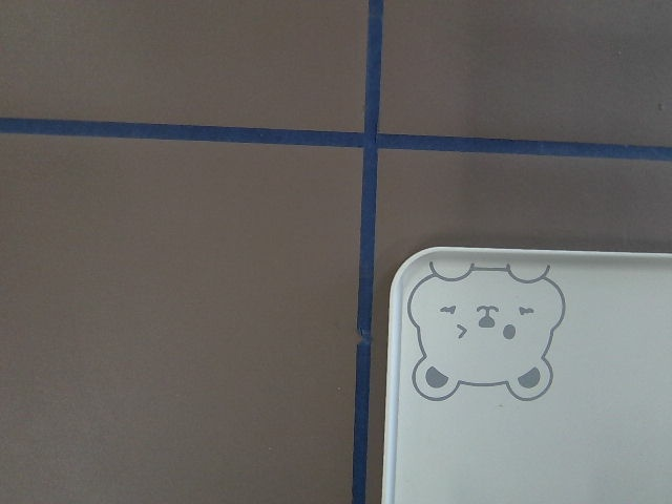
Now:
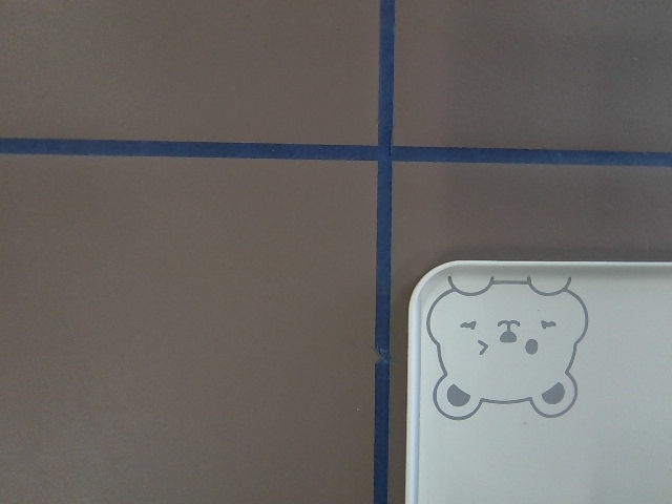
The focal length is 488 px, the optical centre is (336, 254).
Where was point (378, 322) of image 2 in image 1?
[361, 305]
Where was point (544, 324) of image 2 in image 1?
[522, 311]
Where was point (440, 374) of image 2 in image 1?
[419, 356]
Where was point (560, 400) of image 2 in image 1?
[535, 384]
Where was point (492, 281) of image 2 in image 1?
[473, 268]
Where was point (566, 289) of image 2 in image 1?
[544, 277]
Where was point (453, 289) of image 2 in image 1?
[433, 274]
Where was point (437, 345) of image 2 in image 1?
[417, 329]
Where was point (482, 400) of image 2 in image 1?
[459, 382]
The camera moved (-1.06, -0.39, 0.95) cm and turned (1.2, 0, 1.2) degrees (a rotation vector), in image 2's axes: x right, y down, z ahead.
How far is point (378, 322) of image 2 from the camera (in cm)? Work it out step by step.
In image 1: (361, 305)
Lens distortion: small
Corrected for the turn = (361, 305) rotated by (-1.2, 0, -1.2) degrees = (362, 315)
Disparity in x = 362 - 378 = -16 px
Pixels from centre = 362 - 336 = 26 px
Depth = (focal length × move right - pixels from centre × move ahead) / disparity = (488 × (-1.06) - 26 × 0.95) / (-16) = (-517.28 - 24.7) / (-16) = -541.98 / (-16) = 33.9 cm
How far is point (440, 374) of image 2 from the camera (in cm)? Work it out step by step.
In image 1: (419, 356)
Lens distortion: small
Corrected for the turn = (419, 356) rotated by (-1.2, 0, -1.2) degrees = (422, 365)
Disparity in x = 422 - 440 = -18 px
Pixels from centre = 422 - 336 = 86 px
Depth = (focal length × move right - pixels from centre × move ahead) / disparity = (488 × (-1.06) - 86 × 0.95) / (-18) = (-517.28 - 81.7) / (-18) = -598.98 / (-18) = 33.3 cm
